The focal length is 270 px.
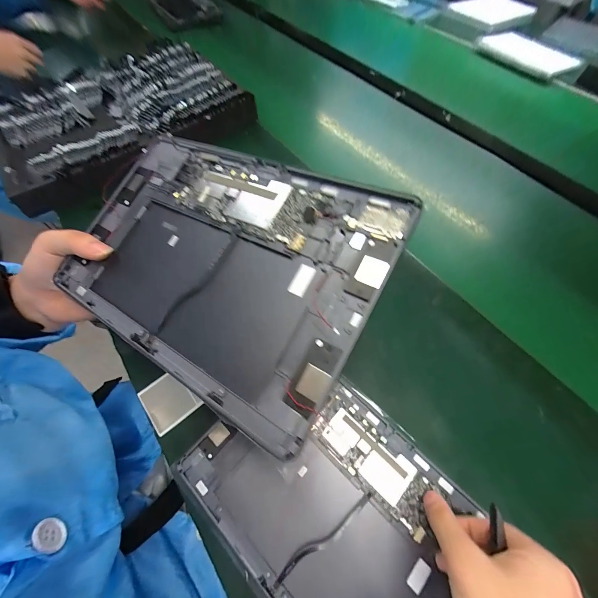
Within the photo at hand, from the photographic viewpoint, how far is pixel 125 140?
16.75 inches

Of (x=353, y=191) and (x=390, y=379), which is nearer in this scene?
(x=353, y=191)

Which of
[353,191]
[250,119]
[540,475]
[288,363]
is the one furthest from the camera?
[250,119]

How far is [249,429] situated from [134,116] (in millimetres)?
589

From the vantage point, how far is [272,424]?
146 mm

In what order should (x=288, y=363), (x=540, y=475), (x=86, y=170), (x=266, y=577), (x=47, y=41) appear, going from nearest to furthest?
(x=288, y=363) → (x=266, y=577) → (x=540, y=475) → (x=86, y=170) → (x=47, y=41)

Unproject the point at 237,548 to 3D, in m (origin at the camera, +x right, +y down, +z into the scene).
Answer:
(-0.052, 0.208, 0.223)

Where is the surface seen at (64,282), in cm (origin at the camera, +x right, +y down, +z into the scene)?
(-20.3, -1.5, 23.2)

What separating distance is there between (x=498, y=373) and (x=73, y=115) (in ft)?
2.569

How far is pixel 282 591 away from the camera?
21.3cm

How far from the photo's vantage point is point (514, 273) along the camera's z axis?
2.184 ft

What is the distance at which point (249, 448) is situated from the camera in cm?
25.7

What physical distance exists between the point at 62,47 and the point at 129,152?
73.8 centimetres

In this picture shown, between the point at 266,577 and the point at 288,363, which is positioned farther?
the point at 266,577

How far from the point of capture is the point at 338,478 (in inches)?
9.70

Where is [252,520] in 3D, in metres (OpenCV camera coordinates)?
(-0.040, 0.194, 0.234)

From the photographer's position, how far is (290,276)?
17.7cm

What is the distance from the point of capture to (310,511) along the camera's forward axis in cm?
23.8

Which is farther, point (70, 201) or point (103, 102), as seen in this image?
point (103, 102)

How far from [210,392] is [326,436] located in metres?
0.149

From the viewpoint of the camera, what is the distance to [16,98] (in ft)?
1.570

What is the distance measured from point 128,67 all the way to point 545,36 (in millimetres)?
1225

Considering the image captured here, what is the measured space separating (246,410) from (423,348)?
10.97 inches
